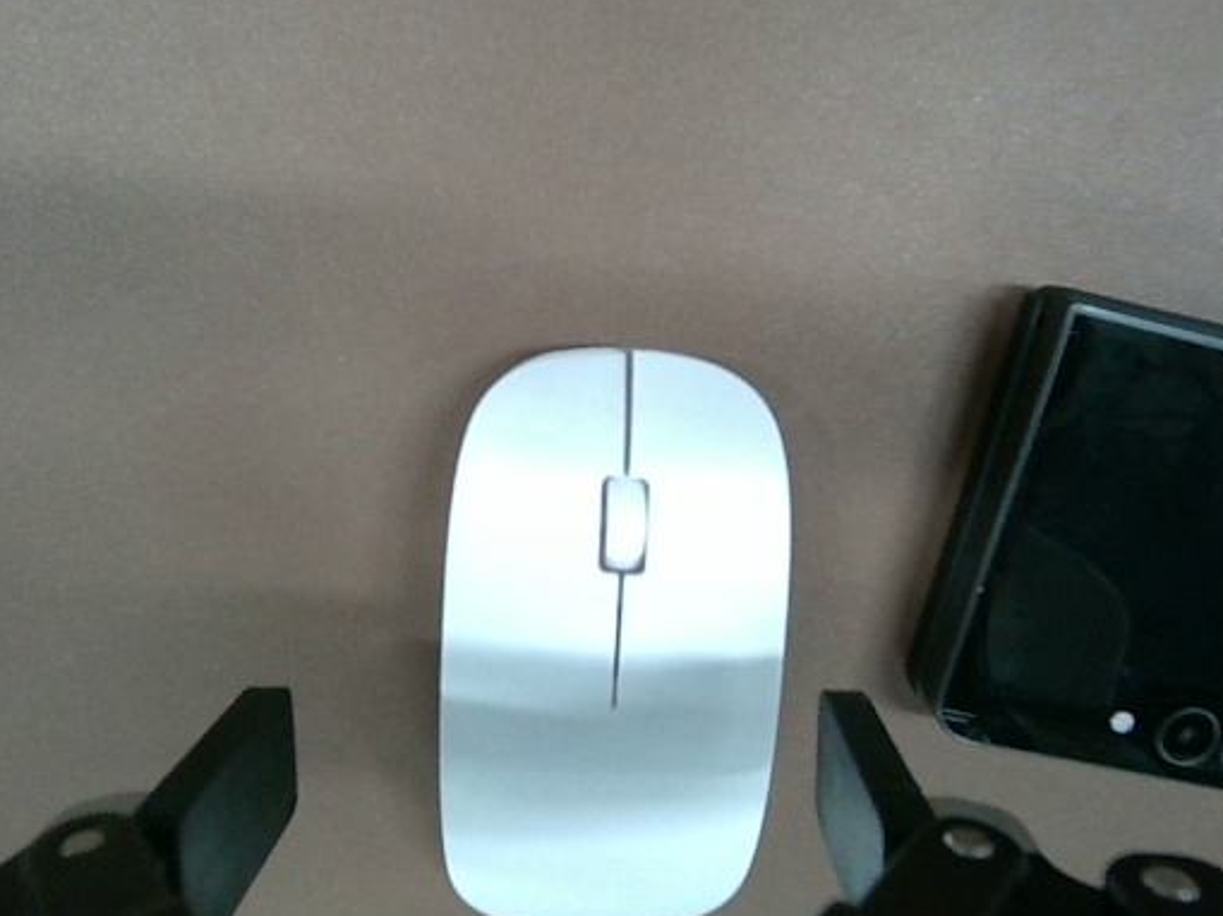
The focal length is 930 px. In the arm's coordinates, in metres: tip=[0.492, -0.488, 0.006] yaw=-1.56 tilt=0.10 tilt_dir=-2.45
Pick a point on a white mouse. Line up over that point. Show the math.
White mouse: pixel (610, 629)
Spot straight below the gripper: (556, 750)
Error right in the image: about 0.009 m
Error up in the image: about 0.028 m
Image right, in the arm's axes = (cos(yaw), sin(yaw)) = (cos(-1.56), sin(-1.56)) = (0.011, -1.000)
Image up, in the arm's axes = (-sin(yaw), cos(yaw)) = (1.000, 0.011)
Move = error right * image right + error up * image up = 0.009 * (0.011, -1.000) + 0.028 * (1.000, 0.011) = (0.028, -0.009) m
Target = tip + move = (0.492, -0.488) + (0.028, -0.009) = (0.520, -0.497) m
Distance to move = sqrt(0.028^2 + (-0.009)^2) = 0.029 m
Lined up before the move (within 0.02 m)? 0.029 >= 0.02, so no
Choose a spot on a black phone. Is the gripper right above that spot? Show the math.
Black phone: pixel (1152, 533)
Spot straight below the gripper: (556, 750)
Error right in the image: about 0.106 m
Error up in the image: about 0.036 m
Image right, in the arm's axes = (cos(yaw), sin(yaw)) = (cos(-1.56), sin(-1.56)) = (0.011, -1.000)
Image up, in the arm's axes = (-sin(yaw), cos(yaw)) = (1.000, 0.011)
Move = error right * image right + error up * image up = 0.106 * (0.011, -1.000) + 0.036 * (1.000, 0.011) = (0.037, -0.106) m
Target = tip + move = (0.492, -0.488) + (0.037, -0.106) = (0.529, -0.594) m
Distance to move = sqrt(0.037^2 + (-0.106)^2) = 0.112 m
Lined up (within 0.02 m)? 0.112 >= 0.02, so no
